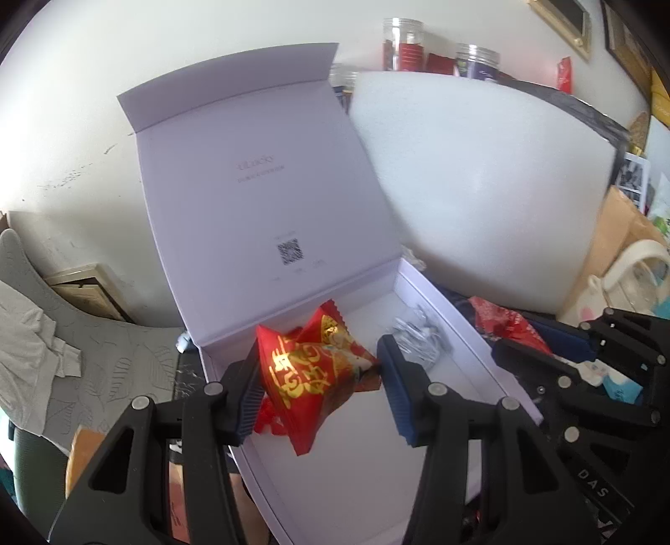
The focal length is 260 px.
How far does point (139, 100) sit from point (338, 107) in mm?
208

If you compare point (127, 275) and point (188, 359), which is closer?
point (188, 359)

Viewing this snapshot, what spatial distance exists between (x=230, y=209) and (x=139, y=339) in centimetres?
61.4

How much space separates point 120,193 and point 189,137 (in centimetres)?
34.8

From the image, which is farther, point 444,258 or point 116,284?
point 116,284

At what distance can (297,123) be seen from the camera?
0.229m

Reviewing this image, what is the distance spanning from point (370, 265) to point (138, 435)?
0.229m

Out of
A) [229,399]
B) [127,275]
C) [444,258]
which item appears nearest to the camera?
[229,399]

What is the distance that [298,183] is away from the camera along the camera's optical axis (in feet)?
0.746

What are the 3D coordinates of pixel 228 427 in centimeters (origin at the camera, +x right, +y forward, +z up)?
(-3.0, 6.3, -4.8)

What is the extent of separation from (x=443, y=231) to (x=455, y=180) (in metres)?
0.058

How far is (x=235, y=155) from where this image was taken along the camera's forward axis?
0.693 feet

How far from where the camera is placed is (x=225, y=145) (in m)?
0.209

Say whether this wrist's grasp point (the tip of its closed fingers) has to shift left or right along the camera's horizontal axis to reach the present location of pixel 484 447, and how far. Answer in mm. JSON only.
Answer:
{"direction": "right", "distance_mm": 53}

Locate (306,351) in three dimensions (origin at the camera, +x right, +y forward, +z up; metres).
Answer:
(-0.007, 0.087, -0.029)

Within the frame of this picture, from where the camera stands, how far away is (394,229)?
256 millimetres

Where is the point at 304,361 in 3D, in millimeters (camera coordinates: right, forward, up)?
(-8, 84, -31)

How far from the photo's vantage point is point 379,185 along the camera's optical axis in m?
0.252

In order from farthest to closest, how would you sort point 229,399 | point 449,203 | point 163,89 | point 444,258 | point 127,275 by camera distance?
1. point 127,275
2. point 444,258
3. point 449,203
4. point 163,89
5. point 229,399

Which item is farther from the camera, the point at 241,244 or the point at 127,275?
the point at 127,275

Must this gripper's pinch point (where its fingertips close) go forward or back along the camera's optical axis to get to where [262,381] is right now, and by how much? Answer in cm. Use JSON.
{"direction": "back", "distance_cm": 4.0}

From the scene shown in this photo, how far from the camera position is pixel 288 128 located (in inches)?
8.90

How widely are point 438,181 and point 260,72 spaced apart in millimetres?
210

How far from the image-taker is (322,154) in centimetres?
23.5

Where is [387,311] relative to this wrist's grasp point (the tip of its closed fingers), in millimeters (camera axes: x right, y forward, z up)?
(68, 149, -12)

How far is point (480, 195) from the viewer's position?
213mm

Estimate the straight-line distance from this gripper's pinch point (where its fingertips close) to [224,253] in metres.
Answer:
0.125
